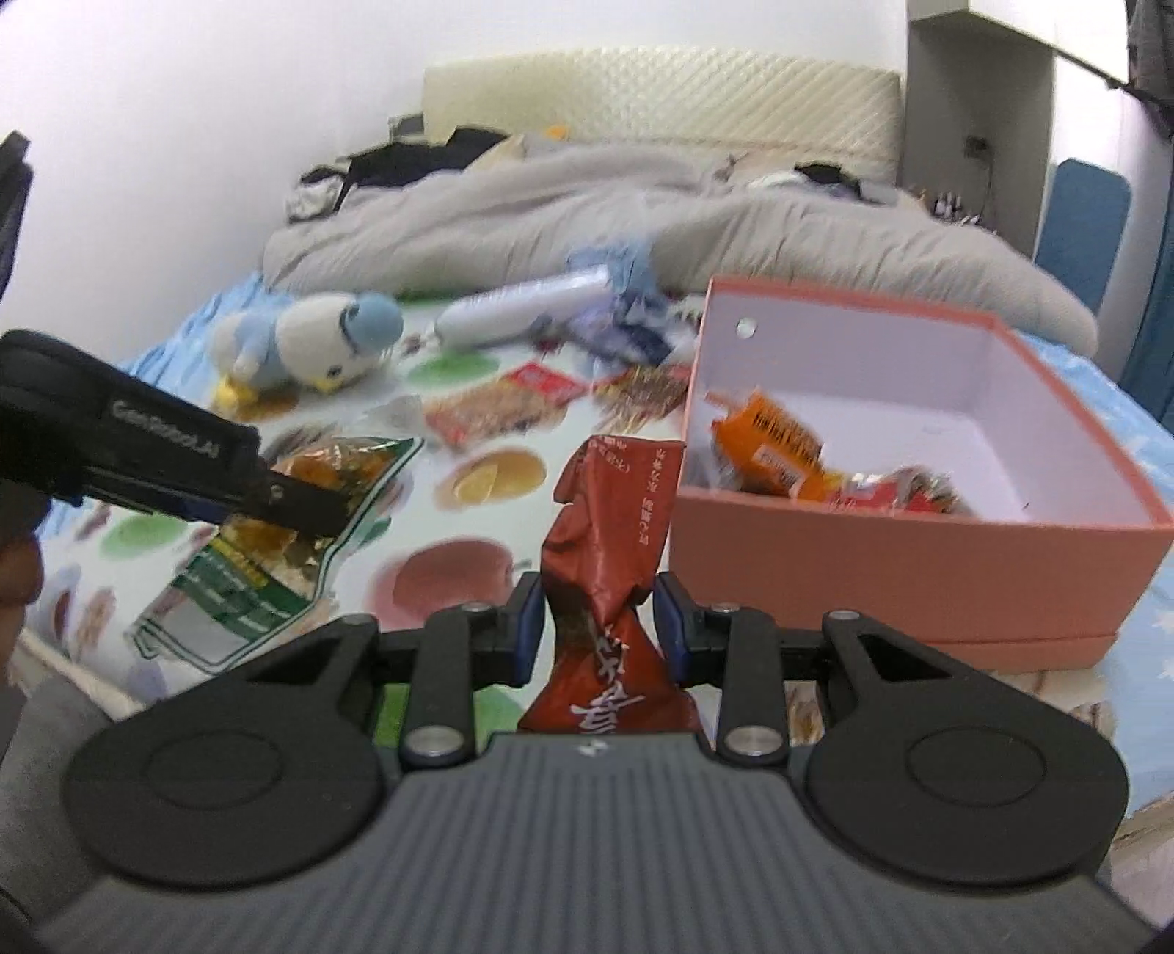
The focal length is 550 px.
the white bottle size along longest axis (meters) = 0.221
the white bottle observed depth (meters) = 0.632
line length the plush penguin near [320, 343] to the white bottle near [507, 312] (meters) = 0.223
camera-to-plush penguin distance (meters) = 0.532
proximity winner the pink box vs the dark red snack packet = dark red snack packet
